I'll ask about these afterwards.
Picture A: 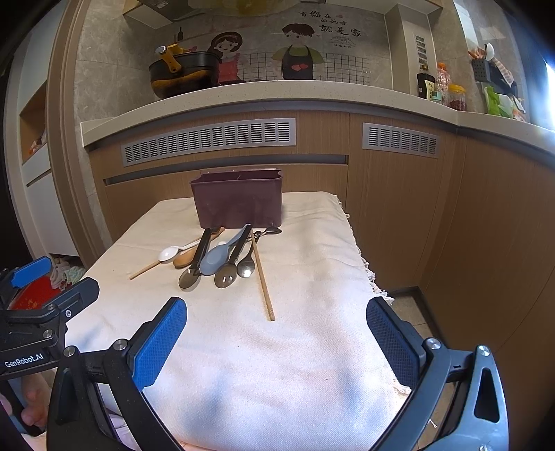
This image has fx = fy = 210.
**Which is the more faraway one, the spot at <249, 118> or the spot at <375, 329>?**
The spot at <249, 118>

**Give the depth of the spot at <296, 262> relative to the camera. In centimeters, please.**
33 cm

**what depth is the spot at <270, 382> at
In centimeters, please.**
17 cm

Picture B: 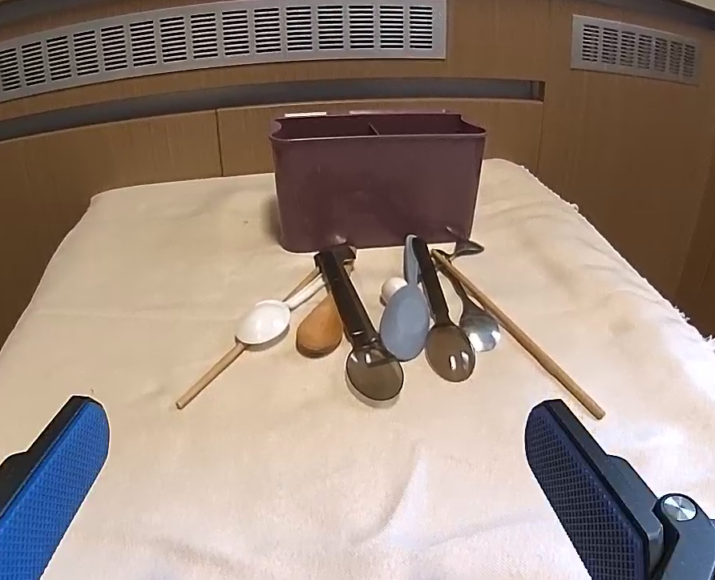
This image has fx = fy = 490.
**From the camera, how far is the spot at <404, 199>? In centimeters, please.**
41 cm

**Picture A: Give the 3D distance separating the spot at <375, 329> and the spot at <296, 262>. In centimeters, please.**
24 cm

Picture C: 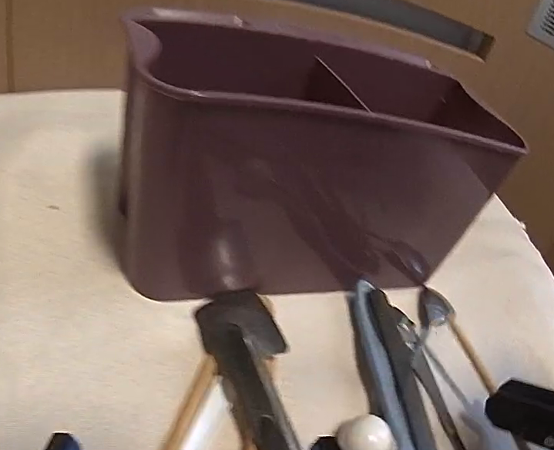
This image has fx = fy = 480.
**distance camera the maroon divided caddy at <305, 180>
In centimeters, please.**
18 cm

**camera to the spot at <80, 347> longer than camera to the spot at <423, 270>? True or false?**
False

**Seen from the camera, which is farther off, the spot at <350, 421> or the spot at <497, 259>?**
The spot at <497, 259>

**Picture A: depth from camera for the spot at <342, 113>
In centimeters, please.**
49 cm

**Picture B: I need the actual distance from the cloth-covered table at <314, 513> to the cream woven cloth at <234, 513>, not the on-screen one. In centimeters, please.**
4 cm

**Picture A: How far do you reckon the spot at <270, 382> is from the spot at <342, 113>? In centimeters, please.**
60 cm

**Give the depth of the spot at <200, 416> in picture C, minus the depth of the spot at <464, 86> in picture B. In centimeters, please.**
-42 cm

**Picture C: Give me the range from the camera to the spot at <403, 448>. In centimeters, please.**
17 cm

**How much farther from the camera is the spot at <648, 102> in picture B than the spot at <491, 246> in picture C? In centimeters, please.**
32 cm

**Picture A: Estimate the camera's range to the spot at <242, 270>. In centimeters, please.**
32 cm

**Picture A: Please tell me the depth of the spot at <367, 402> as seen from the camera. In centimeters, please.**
13 cm

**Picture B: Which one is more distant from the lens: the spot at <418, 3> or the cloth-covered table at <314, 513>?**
The spot at <418, 3>

